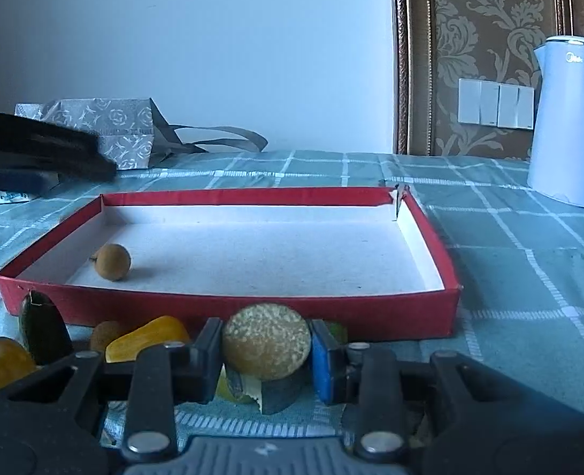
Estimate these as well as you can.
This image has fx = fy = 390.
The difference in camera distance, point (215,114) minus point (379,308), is 24.6 in.
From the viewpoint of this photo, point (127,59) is 32.2 in away.
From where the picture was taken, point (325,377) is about 3.9 in away.
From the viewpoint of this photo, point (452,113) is 28.7 in away.
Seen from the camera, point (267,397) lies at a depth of 5.2 in.
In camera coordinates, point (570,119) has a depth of 17.2 in.
